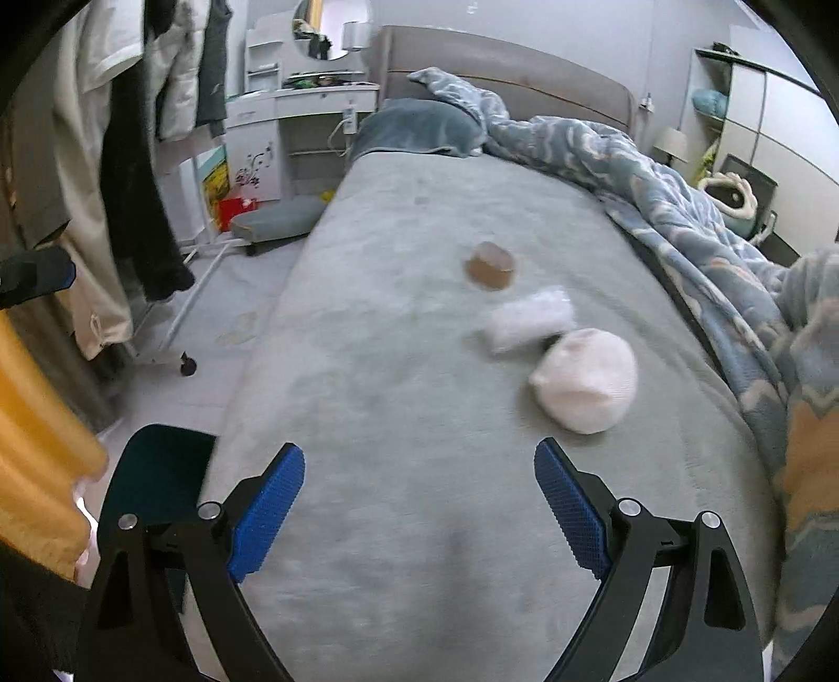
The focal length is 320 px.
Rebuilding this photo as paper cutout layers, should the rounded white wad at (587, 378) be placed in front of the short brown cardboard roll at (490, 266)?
Yes.
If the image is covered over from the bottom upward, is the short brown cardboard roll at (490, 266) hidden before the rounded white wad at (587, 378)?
No.
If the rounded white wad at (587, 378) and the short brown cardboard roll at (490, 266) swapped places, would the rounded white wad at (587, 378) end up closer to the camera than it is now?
No.
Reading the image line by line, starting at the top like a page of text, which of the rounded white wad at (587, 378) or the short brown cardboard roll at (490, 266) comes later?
The rounded white wad.
